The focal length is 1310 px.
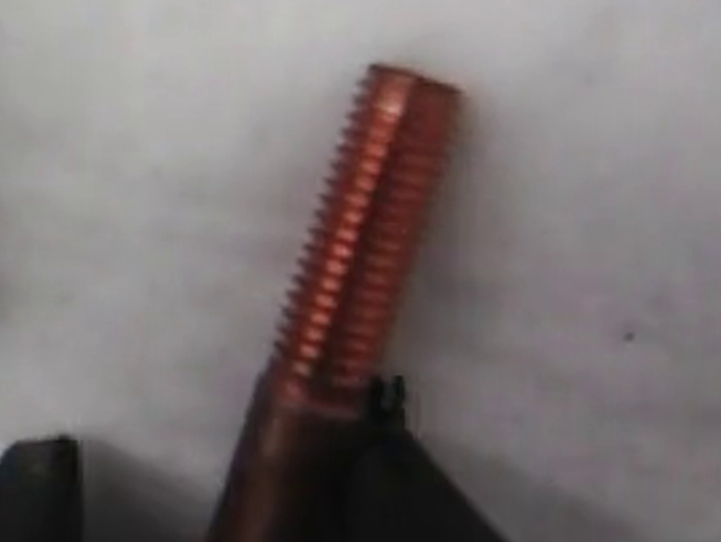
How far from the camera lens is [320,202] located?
12.0 cm

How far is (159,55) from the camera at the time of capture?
0.389ft

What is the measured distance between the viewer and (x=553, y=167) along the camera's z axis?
0.12 m

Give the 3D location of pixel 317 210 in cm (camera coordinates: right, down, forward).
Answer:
(-0.4, -0.5, 12.0)

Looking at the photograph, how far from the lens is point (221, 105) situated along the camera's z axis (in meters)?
0.12

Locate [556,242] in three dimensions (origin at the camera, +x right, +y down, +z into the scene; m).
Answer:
(0.017, -0.003, 0.120)

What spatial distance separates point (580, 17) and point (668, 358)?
31mm

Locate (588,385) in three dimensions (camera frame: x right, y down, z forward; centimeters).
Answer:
(2.0, 1.0, 12.3)

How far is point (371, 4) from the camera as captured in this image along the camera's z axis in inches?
4.60

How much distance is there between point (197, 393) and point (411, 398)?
0.065 feet

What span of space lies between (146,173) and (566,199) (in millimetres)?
38

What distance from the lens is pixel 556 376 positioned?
0.12 m

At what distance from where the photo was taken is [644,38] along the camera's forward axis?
11.7 cm

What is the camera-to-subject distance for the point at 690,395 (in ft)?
0.40

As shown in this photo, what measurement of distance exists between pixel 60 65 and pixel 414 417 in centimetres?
4.6

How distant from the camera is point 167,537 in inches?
4.91

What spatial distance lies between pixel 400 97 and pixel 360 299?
0.055 ft
